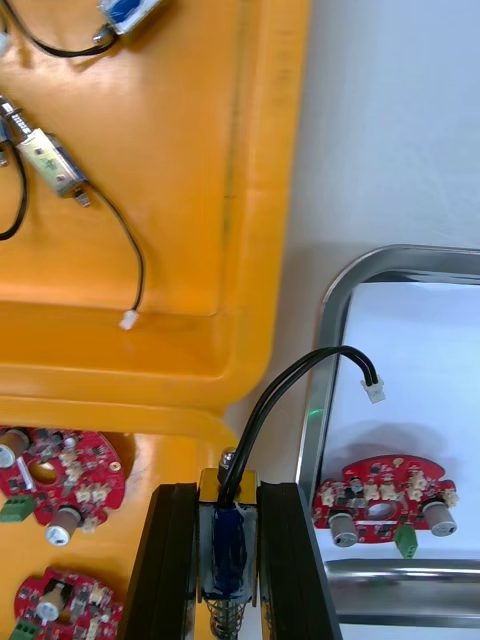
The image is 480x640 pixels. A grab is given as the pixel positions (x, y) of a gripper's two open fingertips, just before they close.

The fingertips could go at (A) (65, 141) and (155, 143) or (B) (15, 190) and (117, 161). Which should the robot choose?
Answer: B

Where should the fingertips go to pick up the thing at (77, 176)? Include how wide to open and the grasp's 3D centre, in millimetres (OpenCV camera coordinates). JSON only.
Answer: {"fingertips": [[37, 195], [93, 147]], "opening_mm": 38, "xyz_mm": [-83, -70, 196]}

